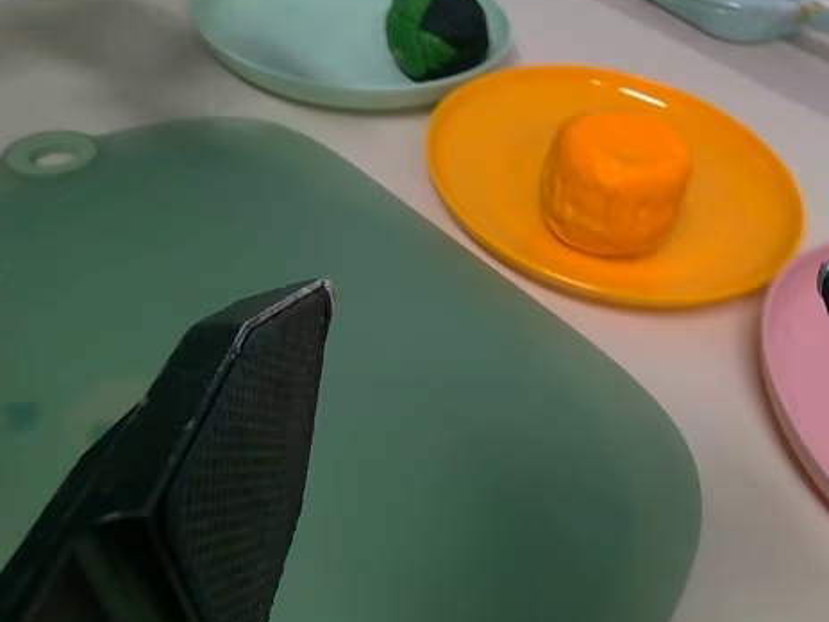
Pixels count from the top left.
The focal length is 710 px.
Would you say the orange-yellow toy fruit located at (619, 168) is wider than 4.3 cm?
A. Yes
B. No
A. Yes
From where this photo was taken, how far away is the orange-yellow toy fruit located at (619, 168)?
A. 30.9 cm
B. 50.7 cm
A. 30.9 cm
